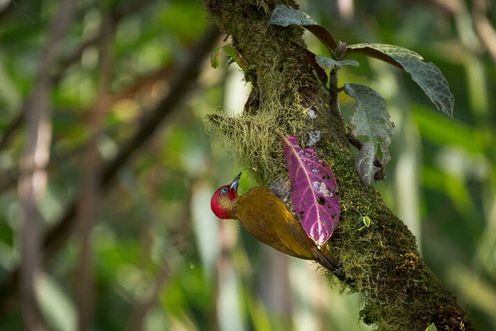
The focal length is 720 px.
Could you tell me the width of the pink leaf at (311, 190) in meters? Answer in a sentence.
For the pink leaf at (311, 190), the width is 0.043 meters.
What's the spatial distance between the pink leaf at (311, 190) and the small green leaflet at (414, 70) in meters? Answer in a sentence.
The actual distance between the pink leaf at (311, 190) and the small green leaflet at (414, 70) is close to 0.152 meters.
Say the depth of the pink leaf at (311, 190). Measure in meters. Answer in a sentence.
The pink leaf at (311, 190) is at a depth of 0.683 meters.
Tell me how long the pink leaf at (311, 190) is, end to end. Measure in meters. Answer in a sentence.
Physically, the pink leaf at (311, 190) is about 0.104 meters in length.
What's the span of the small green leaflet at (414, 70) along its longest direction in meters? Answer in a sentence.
The maximum extent of the small green leaflet at (414, 70) is roughly 0.114 meters.
